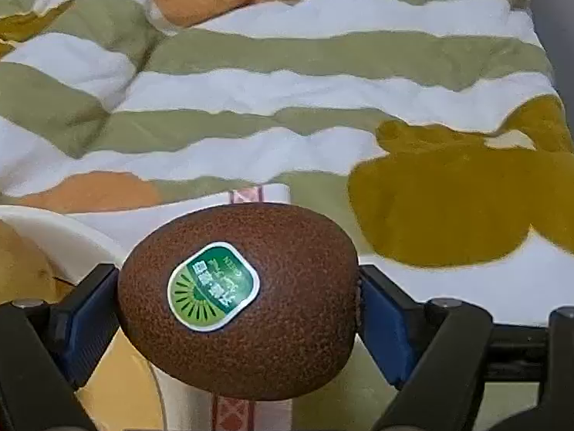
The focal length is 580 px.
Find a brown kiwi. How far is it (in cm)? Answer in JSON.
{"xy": [282, 344], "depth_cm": 10.9}
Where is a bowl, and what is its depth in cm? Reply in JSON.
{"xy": [123, 400], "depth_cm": 20.9}
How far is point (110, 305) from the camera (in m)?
0.122
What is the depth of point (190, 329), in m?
0.111
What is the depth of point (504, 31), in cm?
61.1
